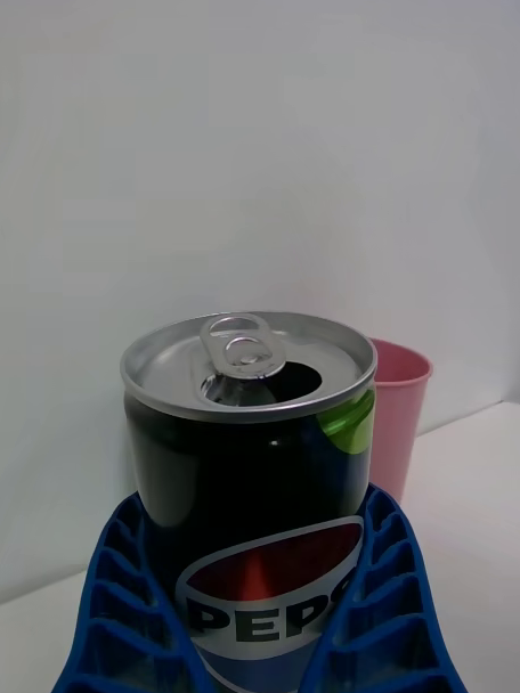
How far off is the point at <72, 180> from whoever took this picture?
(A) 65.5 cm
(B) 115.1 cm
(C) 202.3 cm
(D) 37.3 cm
(D)

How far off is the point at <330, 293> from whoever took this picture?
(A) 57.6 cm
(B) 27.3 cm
(A)

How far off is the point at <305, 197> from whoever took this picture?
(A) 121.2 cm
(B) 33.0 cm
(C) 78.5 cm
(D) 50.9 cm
(D)

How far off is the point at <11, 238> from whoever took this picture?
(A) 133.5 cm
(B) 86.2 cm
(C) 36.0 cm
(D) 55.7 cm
(C)

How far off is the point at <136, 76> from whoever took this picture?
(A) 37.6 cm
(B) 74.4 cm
(A)

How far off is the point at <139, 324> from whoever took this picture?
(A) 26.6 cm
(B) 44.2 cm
(B)

